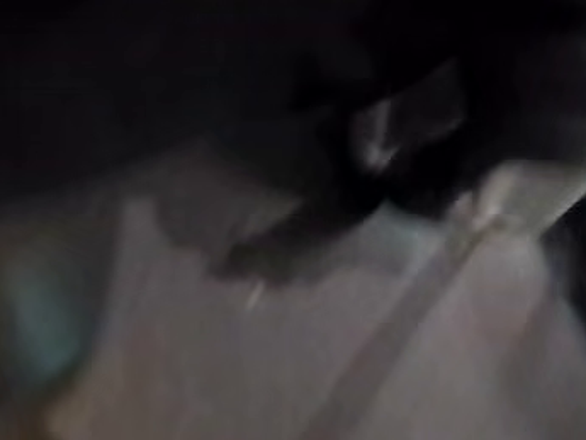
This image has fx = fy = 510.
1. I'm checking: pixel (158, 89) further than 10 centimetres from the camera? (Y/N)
N
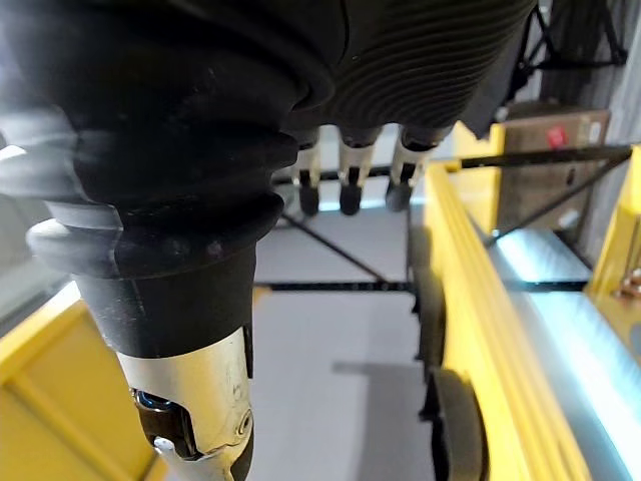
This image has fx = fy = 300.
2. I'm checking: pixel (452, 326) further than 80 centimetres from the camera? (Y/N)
N
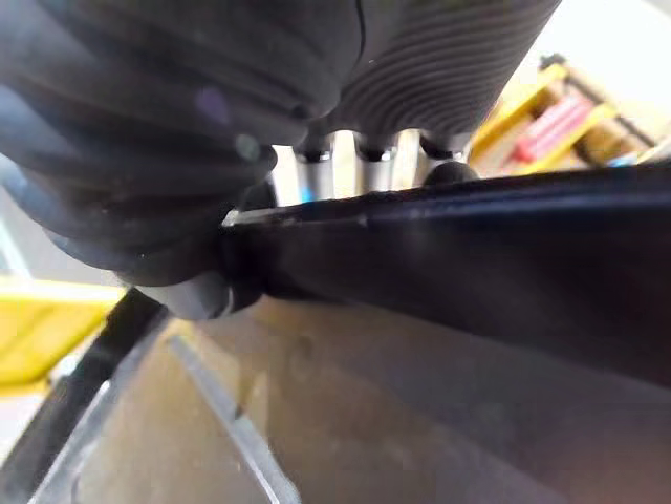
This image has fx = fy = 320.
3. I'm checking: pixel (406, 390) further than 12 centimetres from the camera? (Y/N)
N
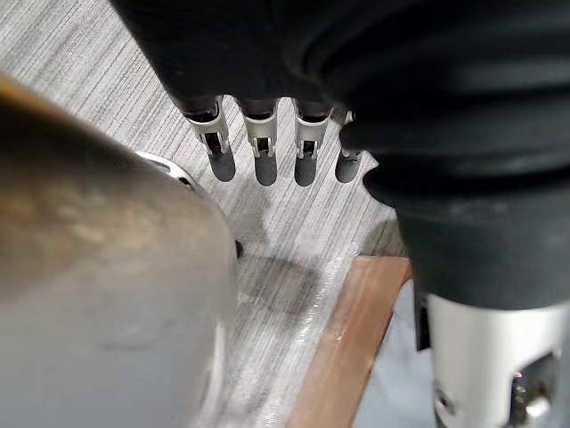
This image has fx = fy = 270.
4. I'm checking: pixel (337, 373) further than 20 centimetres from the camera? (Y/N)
Y
